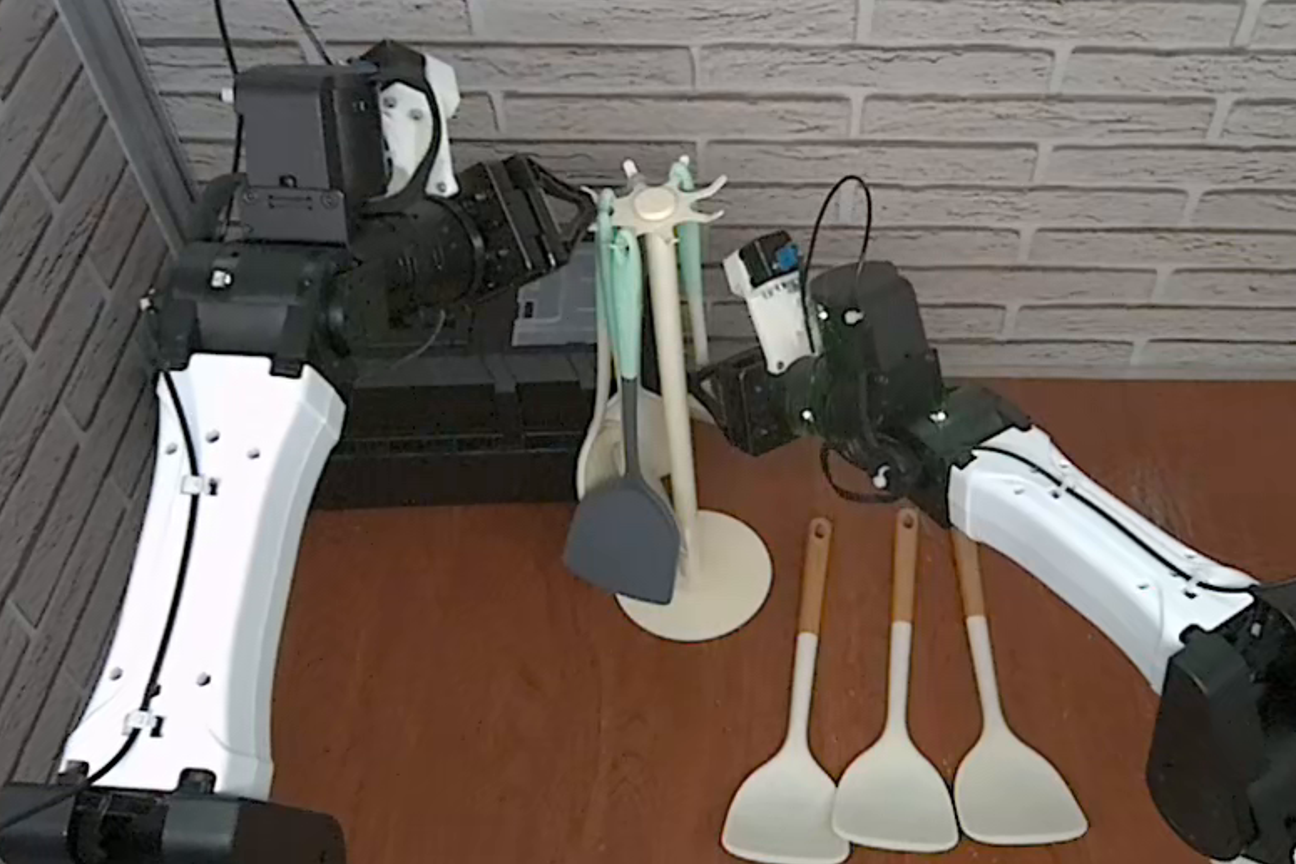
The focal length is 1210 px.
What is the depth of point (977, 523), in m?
0.707
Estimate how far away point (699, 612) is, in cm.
104.7
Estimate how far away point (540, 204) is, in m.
0.668
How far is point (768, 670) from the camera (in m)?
1.017
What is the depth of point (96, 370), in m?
0.990
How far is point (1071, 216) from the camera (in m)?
1.133
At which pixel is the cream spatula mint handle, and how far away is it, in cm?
(689, 241), 83.0 cm
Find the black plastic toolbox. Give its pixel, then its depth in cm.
(450, 428), 102.6 cm
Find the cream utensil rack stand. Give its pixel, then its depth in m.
(724, 580), 1.066 m
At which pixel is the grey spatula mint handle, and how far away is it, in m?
(624, 537), 0.916 m
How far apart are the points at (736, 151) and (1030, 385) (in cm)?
39.3
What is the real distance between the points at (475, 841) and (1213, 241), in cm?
85.2
